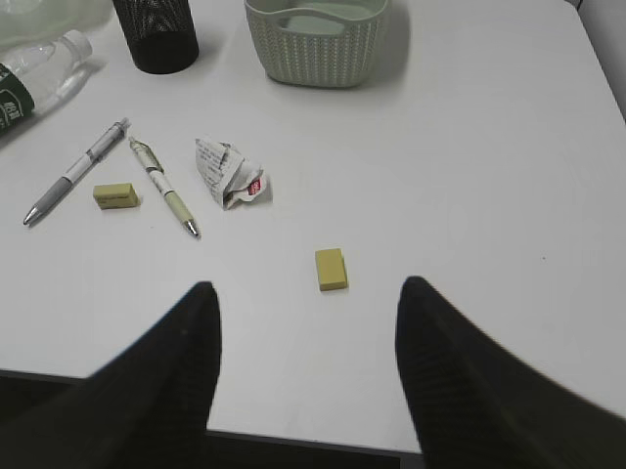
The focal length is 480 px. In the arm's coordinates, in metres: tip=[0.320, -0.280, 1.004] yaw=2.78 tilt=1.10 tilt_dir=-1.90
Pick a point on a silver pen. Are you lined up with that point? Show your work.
Silver pen: at (94, 155)
Spot straight below the gripper: below the picture
Gap right in the picture ≈ -0.213 m
Gap up in the picture ≈ 0.283 m
Picture right, in the arm's axes = (cos(yaw), sin(yaw)) = (cos(2.78), sin(2.78)) = (-0.935, 0.354)
Picture up, in the arm's axes = (-sin(yaw), cos(yaw)) = (-0.354, -0.935)
Move = gap right × picture right + gap up × picture up = -0.213 × (-0.935, 0.354) + 0.283 × (-0.354, -0.935) = (0.099, -0.340) m
New position = tip + move = (0.320, -0.280) + (0.099, -0.340) = (0.419, -0.620) m
Distance to move = √(0.099² + (-0.340)²) = 0.354 m
Lined up (within 0.02 m)? 0.354 ≥ 0.02, so no
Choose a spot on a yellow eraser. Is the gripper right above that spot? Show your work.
Yellow eraser: at (329, 259)
Spot straight below the gripper: below the picture
Gap right in the picture ≈ 0.009 m
Gap up in the picture ≈ 0.155 m
Picture right, in the arm's axes = (cos(yaw), sin(yaw)) = (cos(2.78), sin(2.78)) = (-0.935, 0.354)
Picture up, in the arm's axes = (-sin(yaw), cos(yaw)) = (-0.354, -0.935)
Move = gap right × picture right + gap up × picture up = 0.009 × (-0.935, 0.354) + 0.155 × (-0.354, -0.935) = (-0.063, -0.142) m
New position = tip + move = (0.320, -0.280) + (-0.063, -0.142) = (0.257, -0.422) m
Distance to move = √((-0.063)² + (-0.142)²) = 0.155 m
Lined up (within 0.02 m)? 0.155 ≥ 0.02, so no
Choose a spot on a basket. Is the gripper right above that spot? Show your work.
Basket: at (311, 43)
Spot straight below the gripper: below the picture
Gap right in the picture ≈ 0.000 m
Gap up in the picture ≈ 0.377 m
Picture right, in the arm's axes = (cos(yaw), sin(yaw)) = (cos(2.78), sin(2.78)) = (-0.935, 0.354)
Picture up, in the arm's axes = (-sin(yaw), cos(yaw)) = (-0.354, -0.935)
Move = gap right × picture right + gap up × picture up = 0.000 × (-0.935, 0.354) + 0.377 × (-0.354, -0.935) = (-0.133, -0.352) m
New position = tip + move = (0.320, -0.280) + (-0.133, -0.352) = (0.187, -0.632) m
Distance to move = √((-0.133)² + (-0.352)²) = 0.376 m
Lined up (within 0.02 m)? 0.376 ≥ 0.02, so no
